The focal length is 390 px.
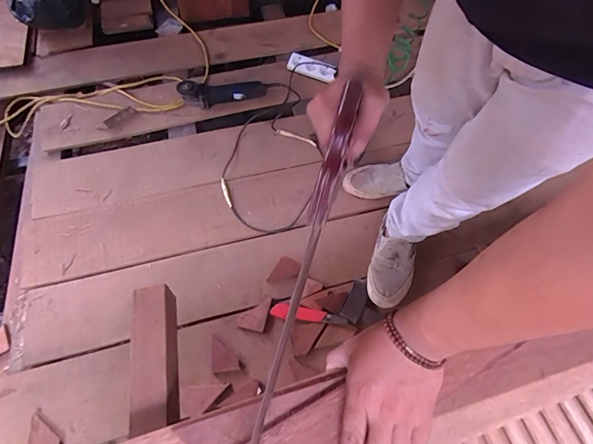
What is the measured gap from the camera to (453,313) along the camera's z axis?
1.090 ft

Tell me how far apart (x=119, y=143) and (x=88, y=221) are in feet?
0.916

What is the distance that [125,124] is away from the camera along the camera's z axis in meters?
1.230

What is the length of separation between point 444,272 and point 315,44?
1002mm

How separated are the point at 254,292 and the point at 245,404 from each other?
23.04 inches

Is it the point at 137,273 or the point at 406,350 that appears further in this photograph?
the point at 137,273

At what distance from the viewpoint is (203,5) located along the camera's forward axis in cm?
139.7

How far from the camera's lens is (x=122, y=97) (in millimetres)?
1262

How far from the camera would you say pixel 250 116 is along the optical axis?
1.250 m

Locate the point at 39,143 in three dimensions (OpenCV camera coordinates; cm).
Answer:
(-77.3, -23.8, 116.5)

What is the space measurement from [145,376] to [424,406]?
32.6cm

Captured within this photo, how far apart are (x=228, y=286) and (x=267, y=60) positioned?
2.819 feet

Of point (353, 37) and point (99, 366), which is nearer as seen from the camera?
point (353, 37)

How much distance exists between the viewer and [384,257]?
101.0 cm

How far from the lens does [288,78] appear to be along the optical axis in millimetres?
1300

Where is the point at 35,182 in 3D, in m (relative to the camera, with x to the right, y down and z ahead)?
(-0.745, -0.117, 1.116)

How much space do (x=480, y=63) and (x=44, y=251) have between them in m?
1.063

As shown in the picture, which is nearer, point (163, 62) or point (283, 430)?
point (283, 430)

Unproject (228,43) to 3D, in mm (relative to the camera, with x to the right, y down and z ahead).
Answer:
(-255, -678, 1433)

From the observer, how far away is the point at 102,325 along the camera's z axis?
0.945 metres

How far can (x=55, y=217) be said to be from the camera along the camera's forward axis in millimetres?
1059

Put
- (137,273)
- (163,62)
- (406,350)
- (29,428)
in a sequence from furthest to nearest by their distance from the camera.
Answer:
(163,62) > (137,273) > (29,428) > (406,350)

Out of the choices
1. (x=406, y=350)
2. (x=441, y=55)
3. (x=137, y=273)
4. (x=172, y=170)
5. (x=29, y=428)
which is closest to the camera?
(x=406, y=350)
